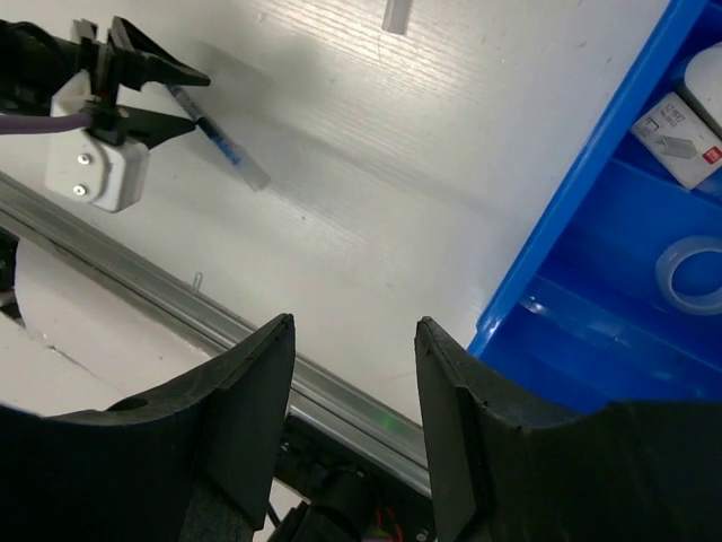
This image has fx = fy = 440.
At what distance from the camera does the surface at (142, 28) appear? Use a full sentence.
In camera coordinates, the surface at (142, 28) has a depth of 40.0 cm.

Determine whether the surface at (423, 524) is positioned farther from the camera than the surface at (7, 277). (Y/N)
N

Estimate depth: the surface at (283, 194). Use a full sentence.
The z-distance from the camera to the surface at (283, 194) is 40.4 cm.

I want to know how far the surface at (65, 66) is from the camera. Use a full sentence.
From the lens, the surface at (65, 66) is about 27.6 cm away.

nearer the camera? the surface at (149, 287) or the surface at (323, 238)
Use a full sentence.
Between the surface at (149, 287) and the surface at (323, 238), the one more in the foreground is the surface at (323, 238).

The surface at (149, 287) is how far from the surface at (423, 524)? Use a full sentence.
The distance from the surface at (423, 524) to the surface at (149, 287) is 39.6 cm.

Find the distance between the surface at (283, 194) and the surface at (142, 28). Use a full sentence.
The surface at (142, 28) lies at a distance from the surface at (283, 194) of about 19.9 cm.

